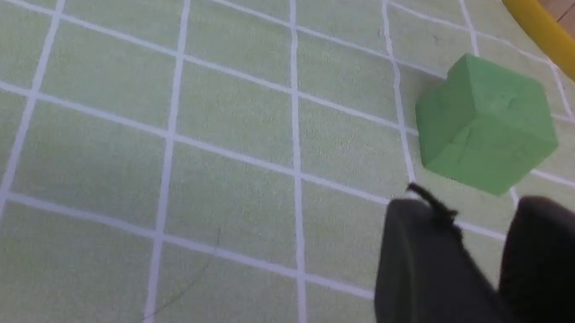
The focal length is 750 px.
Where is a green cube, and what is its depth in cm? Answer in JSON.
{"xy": [485, 123], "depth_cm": 27.7}
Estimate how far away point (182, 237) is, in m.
0.232
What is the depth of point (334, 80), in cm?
31.0
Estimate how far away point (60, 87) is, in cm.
25.2
